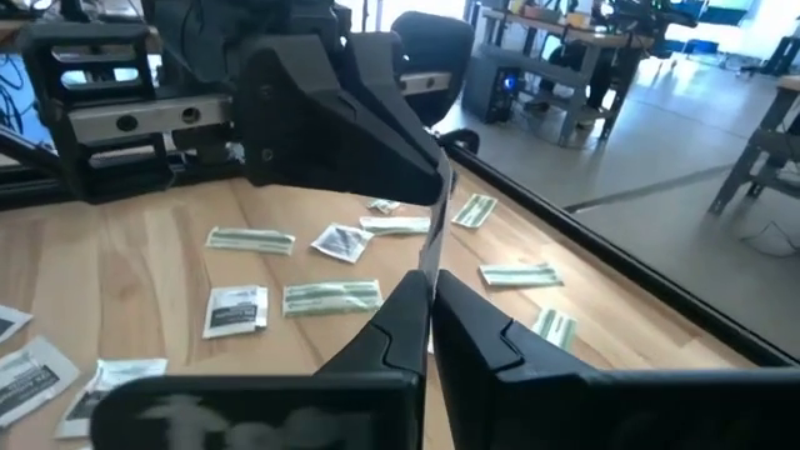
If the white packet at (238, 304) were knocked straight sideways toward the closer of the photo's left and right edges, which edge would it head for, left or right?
left
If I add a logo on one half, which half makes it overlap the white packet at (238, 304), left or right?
left
